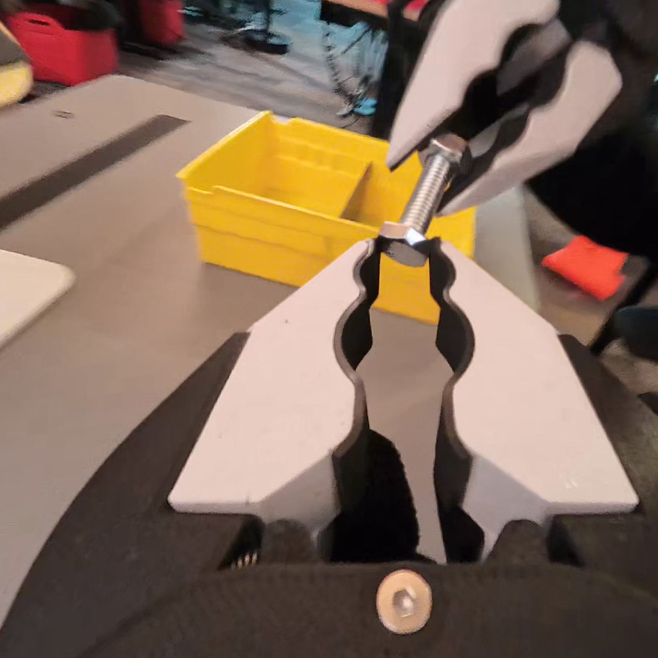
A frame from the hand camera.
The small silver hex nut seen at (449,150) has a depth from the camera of 0.135 metres.
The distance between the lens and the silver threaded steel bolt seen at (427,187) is 0.137 metres.
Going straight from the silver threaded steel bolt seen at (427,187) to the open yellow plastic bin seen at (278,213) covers 0.298 metres.
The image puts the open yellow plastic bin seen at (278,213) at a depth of 0.419 metres.
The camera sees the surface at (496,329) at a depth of 0.091 metres.
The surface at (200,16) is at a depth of 3.978 metres.
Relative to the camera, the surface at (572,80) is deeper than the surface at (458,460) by 0.080 metres.
